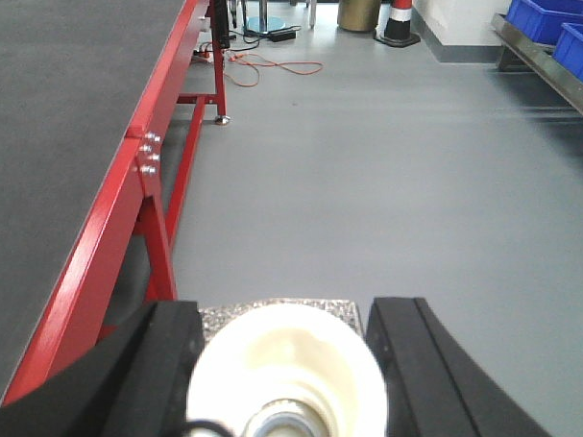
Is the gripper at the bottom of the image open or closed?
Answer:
The gripper appears to be open, with its two dark jaws apart on either side of a rounded cream-white object.
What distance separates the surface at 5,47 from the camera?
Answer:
109.0 centimetres.
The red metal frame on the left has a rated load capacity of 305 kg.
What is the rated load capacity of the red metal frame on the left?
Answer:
The rated load capacity of the red metal frame is 305 kg.
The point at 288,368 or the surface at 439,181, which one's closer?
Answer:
The point at 288,368.
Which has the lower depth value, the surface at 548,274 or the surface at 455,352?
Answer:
The surface at 455,352.
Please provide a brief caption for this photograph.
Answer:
Gripper camera view of a workshop floor
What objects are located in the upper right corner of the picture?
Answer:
Blue plastic bins
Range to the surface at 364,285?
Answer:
160.3 centimetres.
